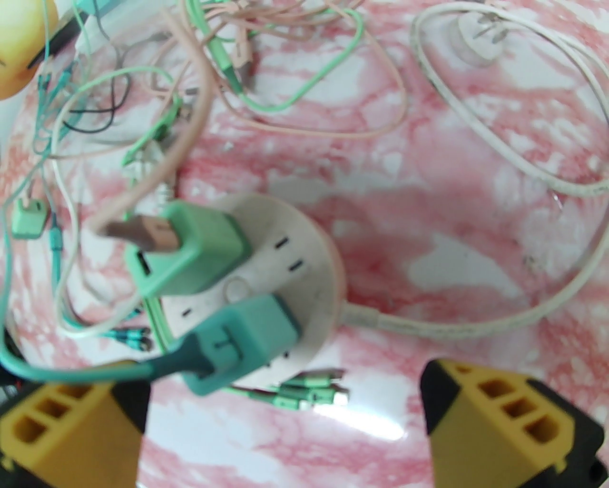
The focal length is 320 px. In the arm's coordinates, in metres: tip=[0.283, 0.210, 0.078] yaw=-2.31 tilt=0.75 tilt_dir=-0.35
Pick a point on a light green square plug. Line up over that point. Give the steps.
Light green square plug: pixel (195, 257)
Going straight down, the gripper lands at: (338, 350)
Offset right in the picture ≈ -0.039 m
Offset up in the picture ≈ 0.044 m
Picture right, in the arm's axes = (cos(yaw), sin(yaw)) = (cos(-2.31), sin(-2.31)) = (-0.674, -0.739)
Picture up, in the arm's axes = (-sin(yaw), cos(yaw)) = (0.739, -0.674)
Move = offset right × picture right + offset up × picture up = -0.039 × (-0.674, -0.739) + 0.044 × (0.739, -0.674) = (0.059, -0.001) m
Goal = tip + move = (0.283, 0.210) + (0.059, -0.001) = (0.342, 0.209) m
Length of the move = √(0.059² + (-0.001)²) = 0.059 m
Lined up before moving (within 0.02 m)? 0.059 ≥ 0.02, so no
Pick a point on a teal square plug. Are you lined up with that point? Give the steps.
Teal square plug: pixel (242, 343)
Going straight down, the gripper lands at: (338, 350)
Offset right in the picture ≈ -0.019 m
Offset up in the picture ≈ 0.014 m
Picture right, in the arm's axes = (cos(yaw), sin(yaw)) = (cos(-2.31), sin(-2.31)) = (-0.674, -0.739)
Picture up, in the arm's axes = (-sin(yaw), cos(yaw)) = (0.739, -0.674)
Move = offset right × picture right + offset up × picture up = -0.019 × (-0.674, -0.739) + 0.014 × (0.739, -0.674) = (0.023, 0.005) m
Goal = tip + move = (0.283, 0.210) + (0.023, 0.005) = (0.306, 0.215) m
Length of the move = √(0.023² + 0.005²) = 0.024 m
Lined up (within 0.02 m)? 0.024 ≥ 0.02, so no
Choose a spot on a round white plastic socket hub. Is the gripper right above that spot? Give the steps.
Round white plastic socket hub: pixel (326, 267)
Going straight down, the gripper lands at: (338, 350)
Offset right in the picture ≈ 0.001 m
Offset up in the picture ≈ 0.042 m
Picture right, in the arm's axes = (cos(yaw), sin(yaw)) = (cos(-2.31), sin(-2.31)) = (-0.674, -0.739)
Picture up, in the arm's axes = (-sin(yaw), cos(yaw)) = (0.739, -0.674)
Move = offset right × picture right + offset up × picture up = 0.001 × (-0.674, -0.739) + 0.042 × (0.739, -0.674) = (0.030, -0.029) m
Goal = tip + move = (0.283, 0.210) + (0.030, -0.029) = (0.313, 0.181) m
Length of the move = √(0.030² + (-0.029)²) = 0.042 m
Lined up (within 0.02 m)? 0.042 ≥ 0.02, so no
